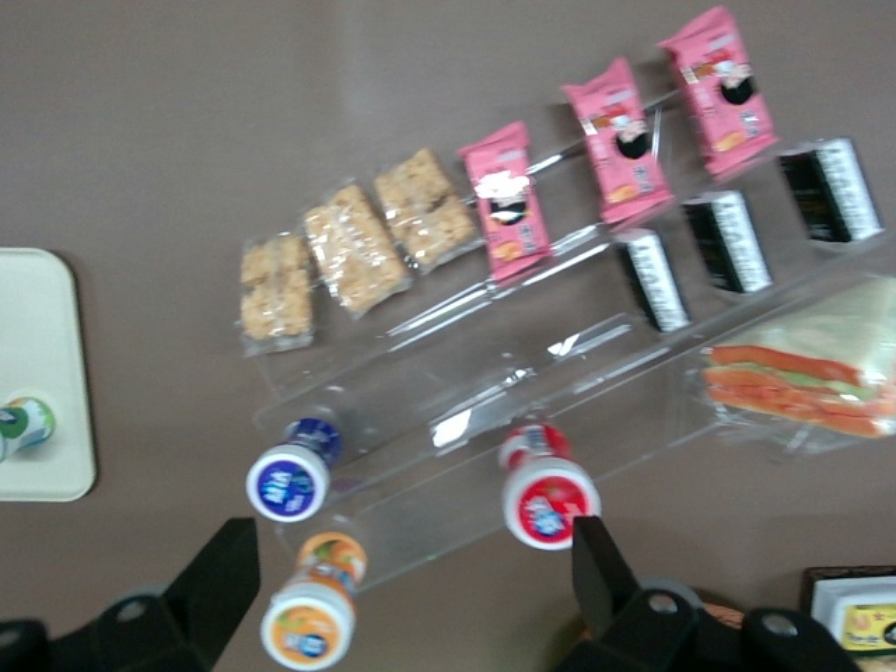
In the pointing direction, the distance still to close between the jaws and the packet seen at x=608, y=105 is 31.3 cm.
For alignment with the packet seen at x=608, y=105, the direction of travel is right.
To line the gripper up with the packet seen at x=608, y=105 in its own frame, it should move 13.4 cm right and 20.4 cm up.
